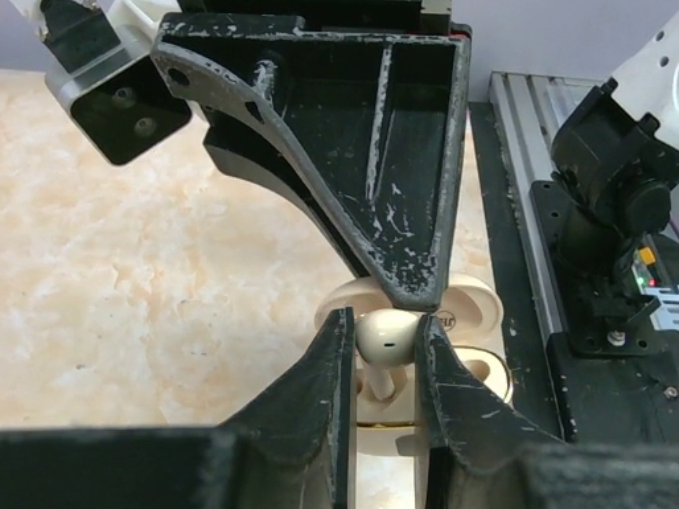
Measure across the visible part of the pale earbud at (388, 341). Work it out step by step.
Actual span: about 1.4 cm
Edges: (388, 310), (388, 368)
Apparent span = 368 - 310 = 58 px
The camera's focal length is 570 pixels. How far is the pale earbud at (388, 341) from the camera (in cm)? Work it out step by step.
Distance from the camera = focal length * actual span / apparent span = 570 * 1.4 / 58 = 13.8 cm
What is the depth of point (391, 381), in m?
0.146
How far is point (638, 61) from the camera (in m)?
0.378
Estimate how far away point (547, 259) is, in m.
0.490
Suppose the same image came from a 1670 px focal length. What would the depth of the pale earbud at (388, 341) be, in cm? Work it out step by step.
Distance from the camera = focal length * actual span / apparent span = 1670 * 1.4 / 58 = 40.3 cm
